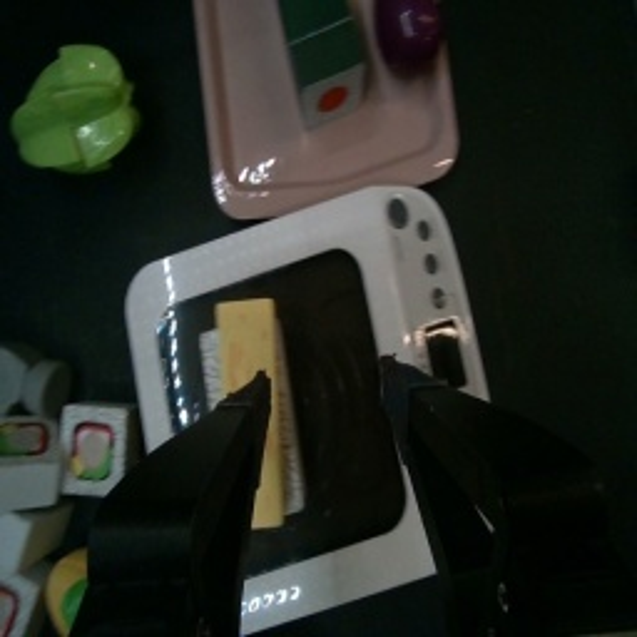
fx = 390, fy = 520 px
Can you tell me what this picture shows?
It shows my dark gripper over a white-framed toy with a black panel, with a yellow block on a white piece lying on it and other toys around.
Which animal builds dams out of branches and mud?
The beaver.
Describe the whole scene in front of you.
My two dark gripper fingers reach over a white-framed toy with a dark panel, where a yellow block lies on a white piece. Behind it is a pink tray holding a green and white block and a shiny purple object, with a bright green toy off to the left. Several white pieces, some with colourful centres, are gathered at the lower left on a dark surface.
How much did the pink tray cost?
I can't tell from the photo.
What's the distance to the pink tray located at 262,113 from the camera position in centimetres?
25.0
